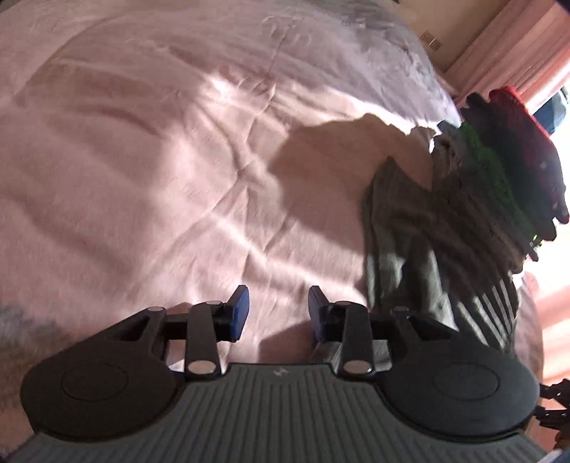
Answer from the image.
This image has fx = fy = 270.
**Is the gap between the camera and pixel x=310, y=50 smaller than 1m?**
yes

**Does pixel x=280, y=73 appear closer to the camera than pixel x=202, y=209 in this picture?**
no

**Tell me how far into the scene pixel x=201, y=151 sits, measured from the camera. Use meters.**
0.218

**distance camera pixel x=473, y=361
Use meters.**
0.052

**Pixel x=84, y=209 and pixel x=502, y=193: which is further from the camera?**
pixel x=502, y=193

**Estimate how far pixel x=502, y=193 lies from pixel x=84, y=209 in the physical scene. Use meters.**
0.560

